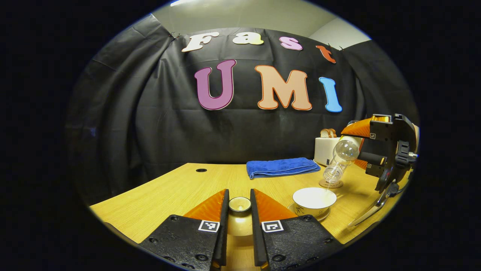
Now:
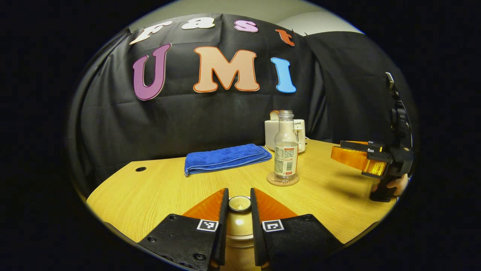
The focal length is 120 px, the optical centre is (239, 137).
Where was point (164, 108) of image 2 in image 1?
[230, 119]
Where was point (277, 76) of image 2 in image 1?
[325, 95]
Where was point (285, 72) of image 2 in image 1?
[331, 91]
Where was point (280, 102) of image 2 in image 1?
[329, 120]
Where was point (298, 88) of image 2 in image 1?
[344, 107]
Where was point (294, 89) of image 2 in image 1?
[340, 109]
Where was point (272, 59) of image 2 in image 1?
[320, 79]
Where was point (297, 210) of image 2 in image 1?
[340, 204]
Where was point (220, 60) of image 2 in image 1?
[278, 80]
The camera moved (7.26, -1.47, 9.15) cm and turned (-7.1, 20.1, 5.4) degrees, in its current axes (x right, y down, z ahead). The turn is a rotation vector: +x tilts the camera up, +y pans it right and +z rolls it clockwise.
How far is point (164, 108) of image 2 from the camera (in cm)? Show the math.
Same point in image 1: (230, 119)
Lens distortion: too large to triangulate
Depth by eye ≈ 46.6 cm
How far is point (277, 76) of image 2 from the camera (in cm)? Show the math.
Same point in image 1: (325, 95)
Lens distortion: too large to triangulate
Depth by eye ≈ 60.0 cm
